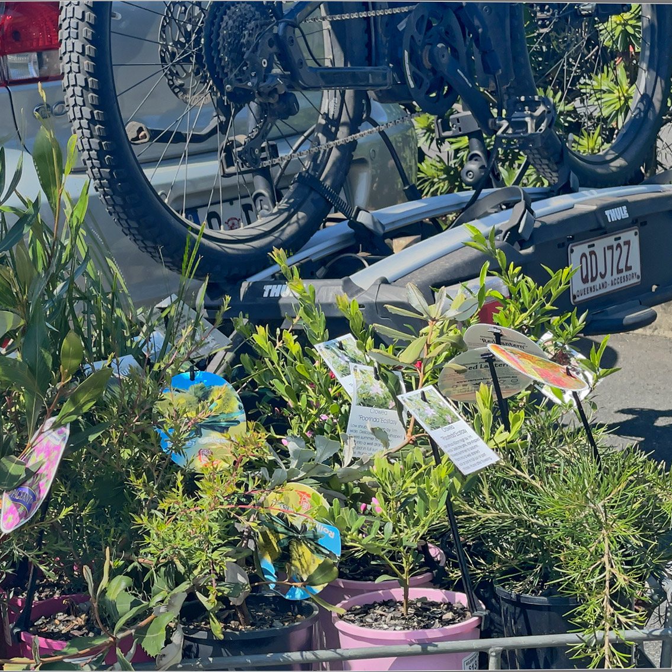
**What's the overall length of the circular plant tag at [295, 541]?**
Looks like 0.4ft.

